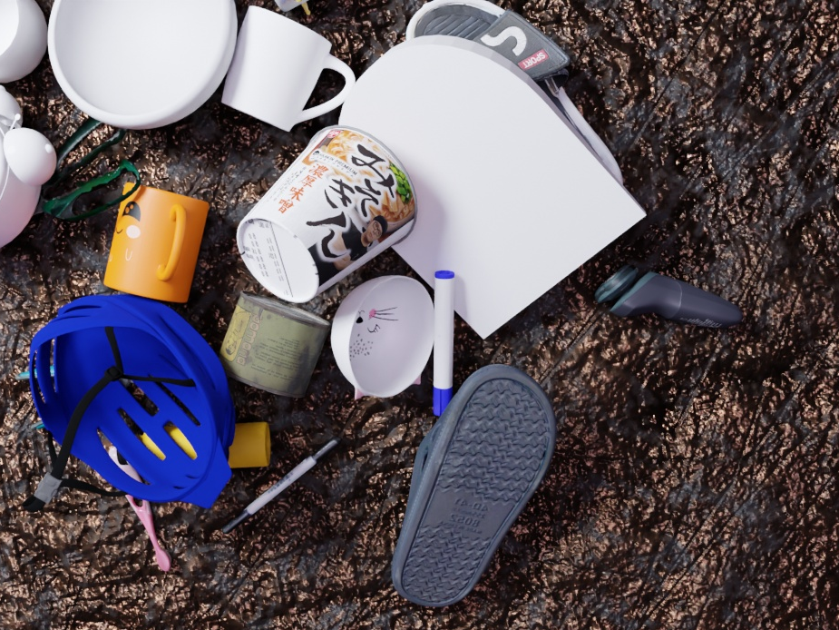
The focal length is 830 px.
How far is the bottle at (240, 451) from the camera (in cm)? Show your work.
Endpoints: (141, 441), (271, 440)
True size ≈ 12.6 cm
Size in pixels = sqrt((271 - 141)^2 + (441 - 440)^2) = 130 px
Distance = focal length * true size / size in pixels = 830 * 12.6 / 130 = 80.4 cm
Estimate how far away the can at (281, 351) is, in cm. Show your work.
Endpoints: (227, 328), (317, 362)
True size ≈ 9.0 cm
Size in pixels = sqrt((317 - 227)^2 + (362 - 328)^2) = 96 px
Distance = focal length * true size / size in pixels = 830 * 9.0 / 96 = 77.8 cm
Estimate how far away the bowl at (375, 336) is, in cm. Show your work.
Endpoints: (381, 276), (381, 397)
True size ≈ 11.4 cm
Size in pixels = 397 - 276 = 121 px
Distance = focal length * true size / size in pixels = 830 * 11.4 / 121 = 78.2 cm
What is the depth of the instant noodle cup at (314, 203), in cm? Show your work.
Endpoints: (261, 285), (393, 153)
True size ≈ 16.1 cm
Size in pixels = sqrt((393 - 261)^2 + (285 - 153)^2) = 187 px
Distance = focal length * true size / size in pixels = 830 * 16.1 / 187 = 71.5 cm
